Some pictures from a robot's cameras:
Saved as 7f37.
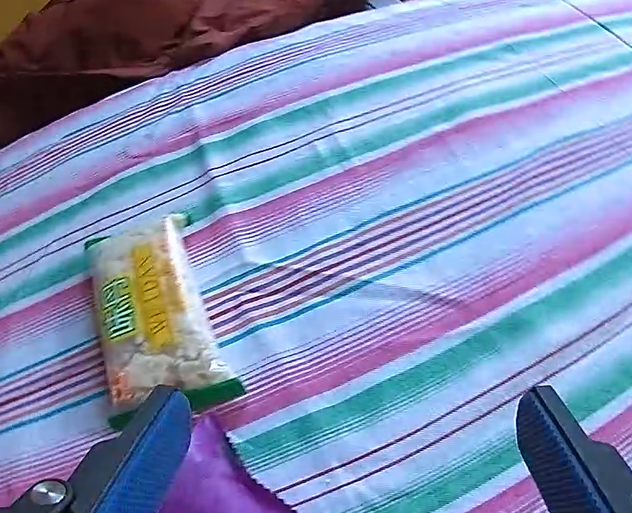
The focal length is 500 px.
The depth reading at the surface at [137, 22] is 429 mm.
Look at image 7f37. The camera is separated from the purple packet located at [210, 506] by 156 mm.
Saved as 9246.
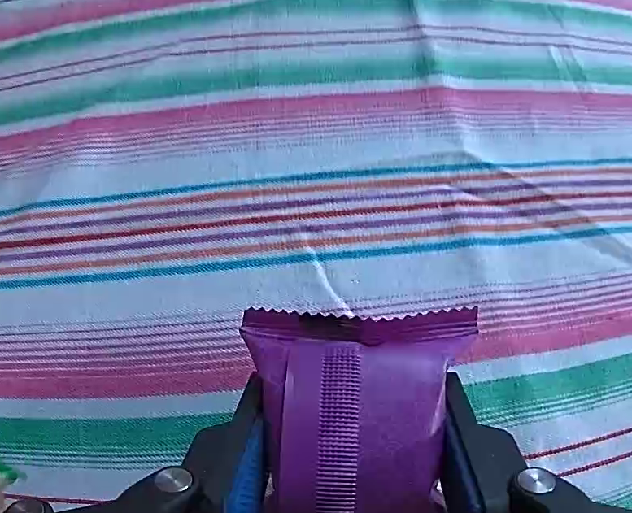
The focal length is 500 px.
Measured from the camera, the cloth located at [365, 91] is 184 mm away.
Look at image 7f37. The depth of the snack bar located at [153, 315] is 216 mm.
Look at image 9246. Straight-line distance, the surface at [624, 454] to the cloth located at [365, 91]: 158 mm.
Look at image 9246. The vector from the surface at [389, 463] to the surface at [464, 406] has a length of 20 mm.
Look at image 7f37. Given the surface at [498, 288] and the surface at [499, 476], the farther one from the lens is the surface at [498, 288].
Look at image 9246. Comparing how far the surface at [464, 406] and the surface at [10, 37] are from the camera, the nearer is the surface at [464, 406].
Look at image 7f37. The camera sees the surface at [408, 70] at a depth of 324 mm.
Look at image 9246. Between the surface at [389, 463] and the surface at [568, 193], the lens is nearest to the surface at [389, 463].
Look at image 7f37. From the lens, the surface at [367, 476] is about 180 mm away.
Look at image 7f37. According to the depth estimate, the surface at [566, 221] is 233 mm from the camera.
